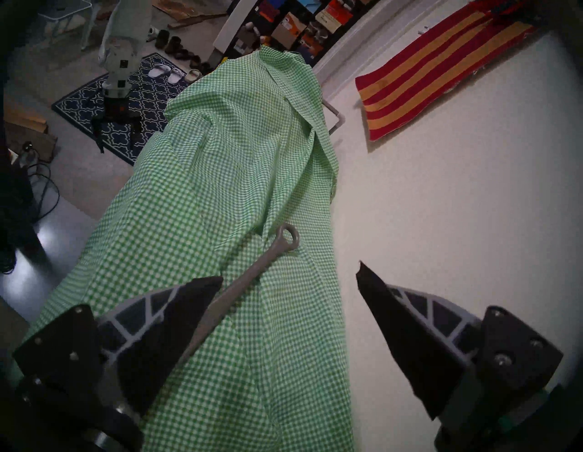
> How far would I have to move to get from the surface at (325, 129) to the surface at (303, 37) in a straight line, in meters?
1.768m or so.
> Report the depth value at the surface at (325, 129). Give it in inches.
Close to 20.6in.
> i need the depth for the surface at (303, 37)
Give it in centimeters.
The depth is 168.9cm.
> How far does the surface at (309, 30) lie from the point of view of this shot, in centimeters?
Somewhere near 163.6cm.
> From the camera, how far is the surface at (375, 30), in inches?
I'd estimate 51.8in.
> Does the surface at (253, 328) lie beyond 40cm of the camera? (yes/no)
No
